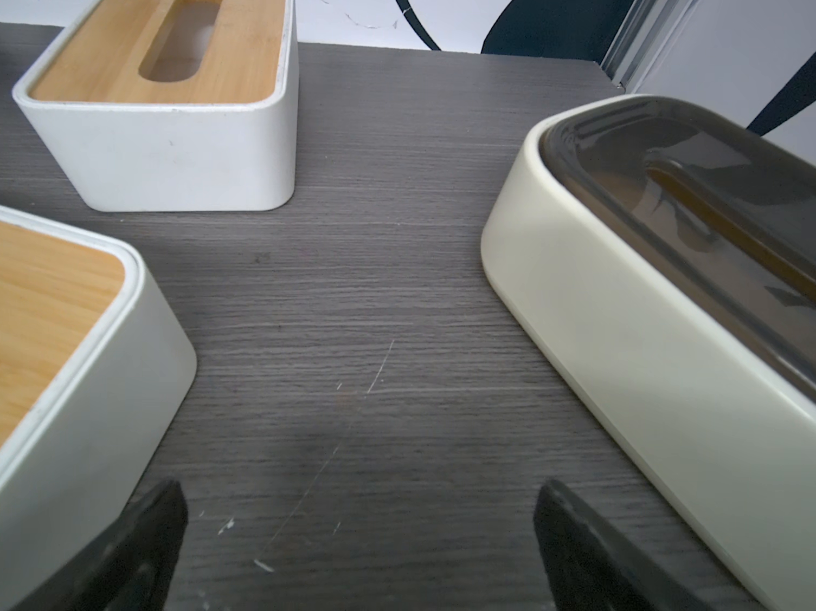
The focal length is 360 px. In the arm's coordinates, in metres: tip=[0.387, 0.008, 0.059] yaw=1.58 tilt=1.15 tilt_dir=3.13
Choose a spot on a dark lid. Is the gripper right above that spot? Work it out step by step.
Dark lid: pixel (784, 251)
Where the gripper would land: (362, 527)
Error right in the picture ~ 0.148 m
Error up in the picture ~ 0.072 m
Picture right, in the arm's axes = (cos(yaw), sin(yaw)) = (cos(1.58), sin(1.58)) = (-0.009, 1.000)
Picture up, in the arm's axes = (-sin(yaw), cos(yaw)) = (-1.000, -0.009)
Move = error right * picture right + error up * picture up = 0.148 * (-0.009, 1.000) + 0.072 * (-1.000, -0.009) = (-0.073, 0.147) m
Target = tip + move = (0.387, 0.008) + (-0.073, 0.147) = (0.314, 0.155) m
Distance to move = sqrt((-0.073)**2 + 0.147**2) = 0.164 m
Lined up (within 0.02 m)? 0.164 >= 0.02, so no
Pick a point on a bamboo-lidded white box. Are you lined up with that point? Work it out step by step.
Bamboo-lidded white box: pixel (155, 97)
Where the gripper would land: (362, 527)
Error right in the picture ~ -0.102 m
Error up in the picture ~ 0.152 m
Picture right, in the arm's axes = (cos(yaw), sin(yaw)) = (cos(1.58), sin(1.58)) = (-0.009, 1.000)
Picture up, in the arm's axes = (-sin(yaw), cos(yaw)) = (-1.000, -0.009)
Move = error right * picture right + error up * picture up = -0.102 * (-0.009, 1.000) + 0.152 * (-1.000, -0.009) = (-0.151, -0.103) m
Target = tip + move = (0.387, 0.008) + (-0.151, -0.103) = (0.236, -0.095) m
Distance to move = sqrt((-0.151)**2 + (-0.103)**2) = 0.183 m
Lined up (within 0.02 m)? 0.183 >= 0.02, so no
